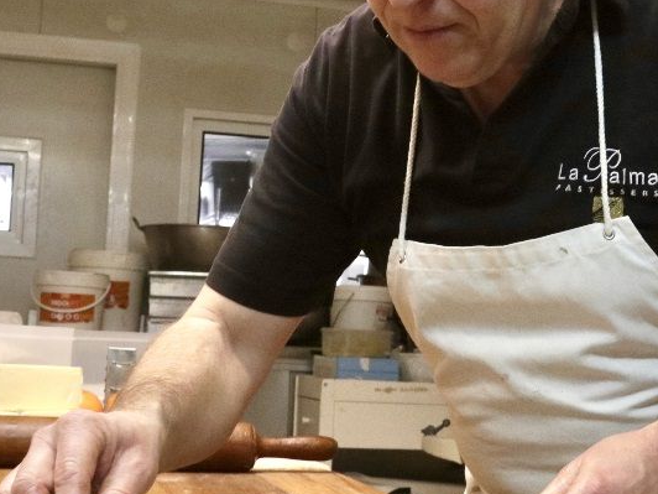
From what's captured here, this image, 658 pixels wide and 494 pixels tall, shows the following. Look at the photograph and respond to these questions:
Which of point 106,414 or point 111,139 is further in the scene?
point 111,139

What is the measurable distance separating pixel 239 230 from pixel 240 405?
206 mm

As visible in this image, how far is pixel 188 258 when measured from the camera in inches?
207

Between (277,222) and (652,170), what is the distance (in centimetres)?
46

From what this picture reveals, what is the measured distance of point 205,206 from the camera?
6300 mm

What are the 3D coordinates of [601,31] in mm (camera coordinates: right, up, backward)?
(287, 227, -1350)

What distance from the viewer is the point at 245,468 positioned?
2.14m

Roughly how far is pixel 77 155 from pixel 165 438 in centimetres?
499

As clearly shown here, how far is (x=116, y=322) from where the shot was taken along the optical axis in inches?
224

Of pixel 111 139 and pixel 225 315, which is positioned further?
pixel 111 139

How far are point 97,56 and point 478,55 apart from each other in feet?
16.6

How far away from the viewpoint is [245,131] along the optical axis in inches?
250

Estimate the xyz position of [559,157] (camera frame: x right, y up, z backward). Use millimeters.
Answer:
(239, 92, -1337)

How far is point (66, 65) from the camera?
6.24 m

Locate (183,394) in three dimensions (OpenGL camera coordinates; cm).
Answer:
(-16, -16, -143)

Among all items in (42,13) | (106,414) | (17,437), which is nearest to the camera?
(106,414)

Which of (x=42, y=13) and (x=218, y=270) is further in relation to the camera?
(x=42, y=13)

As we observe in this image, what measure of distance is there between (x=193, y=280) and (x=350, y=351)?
68 centimetres

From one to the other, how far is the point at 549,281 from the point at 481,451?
0.74 feet

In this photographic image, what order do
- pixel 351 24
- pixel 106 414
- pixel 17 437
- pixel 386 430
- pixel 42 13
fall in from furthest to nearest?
pixel 42 13
pixel 386 430
pixel 17 437
pixel 351 24
pixel 106 414

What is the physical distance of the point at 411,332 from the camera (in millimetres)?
1520

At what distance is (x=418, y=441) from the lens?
189 inches

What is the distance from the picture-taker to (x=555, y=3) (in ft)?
4.47
